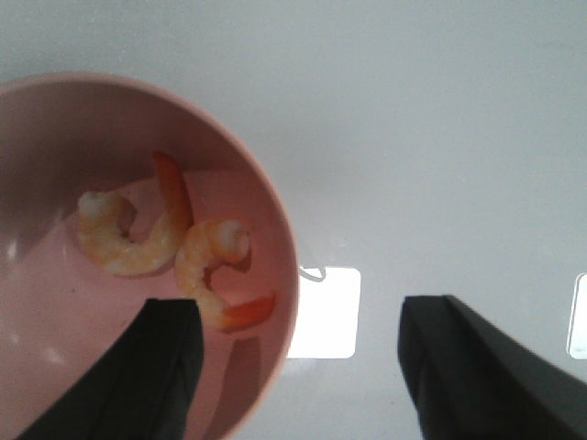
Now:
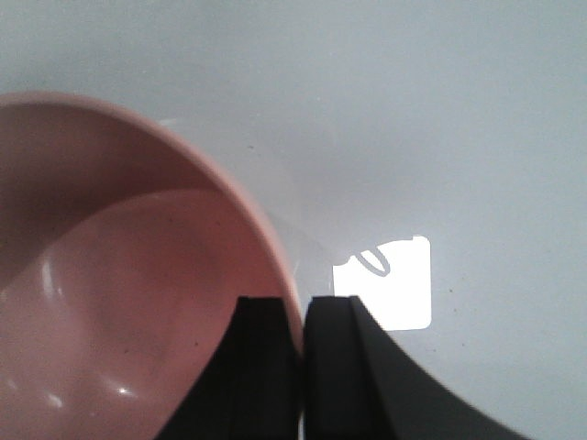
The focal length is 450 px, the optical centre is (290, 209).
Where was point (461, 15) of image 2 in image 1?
[435, 98]
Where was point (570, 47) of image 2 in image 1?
[519, 136]
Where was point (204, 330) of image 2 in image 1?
hidden
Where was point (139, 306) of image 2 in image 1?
hidden
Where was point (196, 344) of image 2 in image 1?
hidden
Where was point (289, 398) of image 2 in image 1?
on the gripper
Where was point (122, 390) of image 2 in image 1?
hidden
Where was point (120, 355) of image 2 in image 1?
hidden
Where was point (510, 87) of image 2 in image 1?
[469, 164]
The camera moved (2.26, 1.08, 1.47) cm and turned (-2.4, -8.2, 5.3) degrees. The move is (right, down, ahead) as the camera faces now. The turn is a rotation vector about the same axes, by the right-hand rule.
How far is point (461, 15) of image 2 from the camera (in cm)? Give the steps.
Same point in image 1: (435, 98)
Lens distortion: small
Corrected for the turn = (435, 98) rotated by (2.4, 8.2, -5.3) degrees = (499, 54)
Disparity in y = 54 − 15 = 39 px
Pixels from centre = 54 − 209 = -155 px
Depth = (focal length × move down − pixels from centre × move ahead) ÷ disparity = (450 × 1.08 − (-155) × 1.47) ÷ 39 = (486 − (-227.85)) ÷ 39 = 713.85 ÷ 39 = 18.3 cm
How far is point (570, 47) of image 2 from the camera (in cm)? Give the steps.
Same point in image 1: (519, 136)
Lens distortion: small
Corrected for the turn = (519, 136) rotated by (2.4, 8.2, -5.3) degrees = (600, 83)
Disparity in y = 83 − 47 = 36 px
Pixels from centre = 83 − 209 = -126 px
Depth = (focal length × move down − pixels from centre × move ahead) ÷ disparity = (450 × 1.08 − (-126) × 1.47) ÷ 36 = (486 − (-185.22)) ÷ 36 = 671.22 ÷ 36 = 18.6 cm
